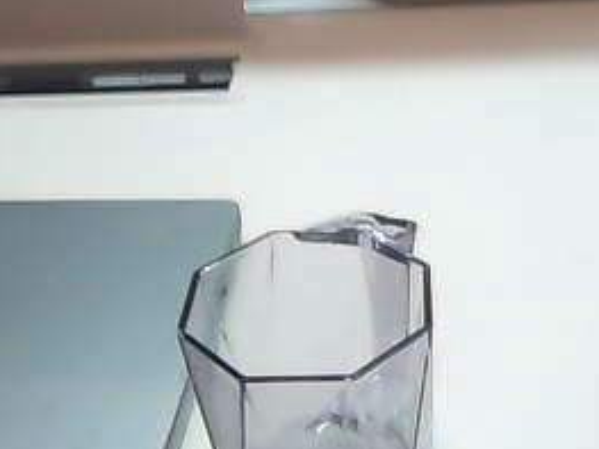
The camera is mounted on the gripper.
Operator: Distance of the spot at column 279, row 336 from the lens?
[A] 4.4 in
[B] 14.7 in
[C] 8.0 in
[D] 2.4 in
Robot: [B] 14.7 in
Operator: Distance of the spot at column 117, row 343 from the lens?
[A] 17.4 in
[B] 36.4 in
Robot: [A] 17.4 in
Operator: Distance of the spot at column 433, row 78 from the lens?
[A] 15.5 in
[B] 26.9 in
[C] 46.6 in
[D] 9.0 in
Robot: [B] 26.9 in
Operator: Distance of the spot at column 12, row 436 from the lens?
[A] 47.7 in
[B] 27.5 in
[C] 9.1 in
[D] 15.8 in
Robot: [D] 15.8 in
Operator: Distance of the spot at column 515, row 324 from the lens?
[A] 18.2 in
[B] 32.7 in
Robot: [A] 18.2 in
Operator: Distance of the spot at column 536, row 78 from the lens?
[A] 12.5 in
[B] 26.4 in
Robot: [B] 26.4 in
